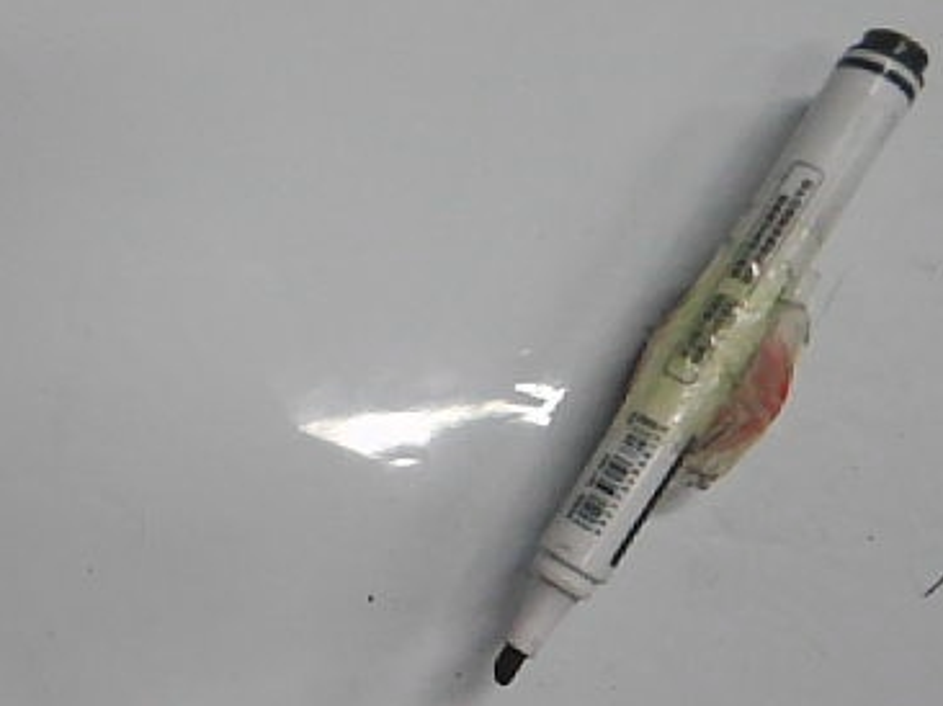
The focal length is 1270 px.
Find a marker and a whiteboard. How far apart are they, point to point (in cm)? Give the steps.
Marker: pixel (714, 367), depth ≈ 23.2 cm
Whiteboard: pixel (57, 362), depth ≈ 24.6 cm
Gap in the image plane ≈ 12.3 cm
Depth gap = 24.6 - 23.2 = 1.4 cm
Total distance = √(gap in the image plane² + depth gap²) = √(12.3² + 1.4²) = 12.4 cm
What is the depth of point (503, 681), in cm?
24.3
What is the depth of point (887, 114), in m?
0.229
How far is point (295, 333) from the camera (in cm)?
24.9
